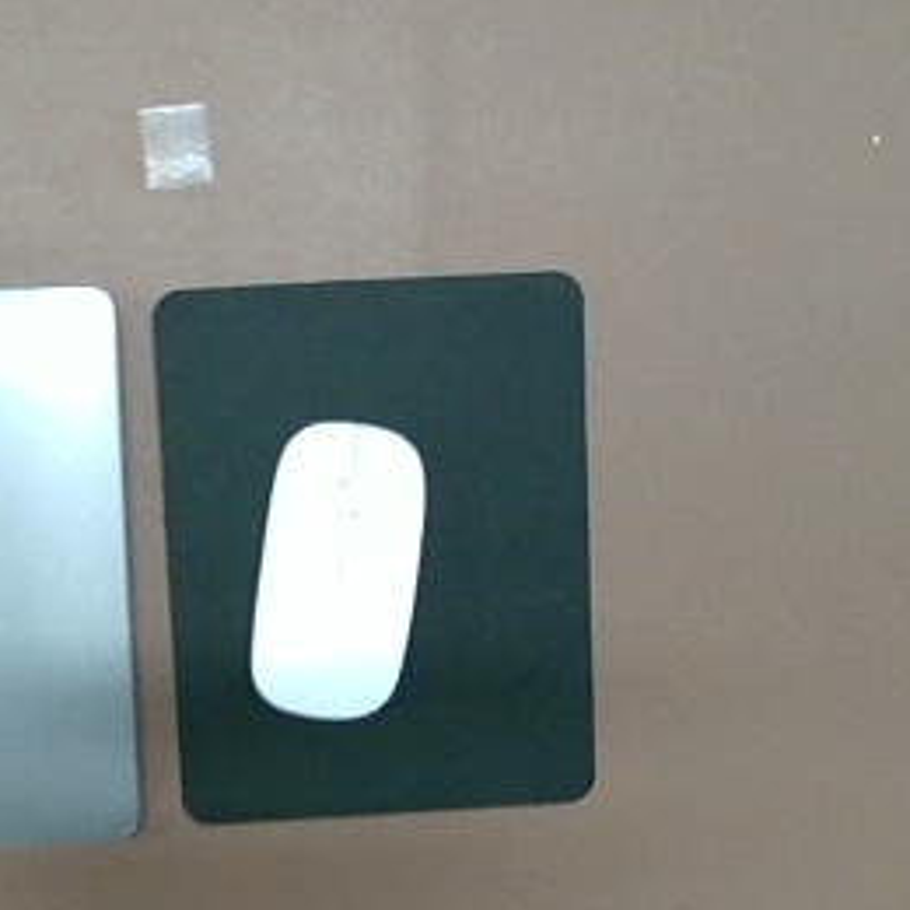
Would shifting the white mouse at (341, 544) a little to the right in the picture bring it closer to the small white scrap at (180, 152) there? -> no
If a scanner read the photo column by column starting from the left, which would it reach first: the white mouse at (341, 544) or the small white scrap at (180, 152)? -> the small white scrap
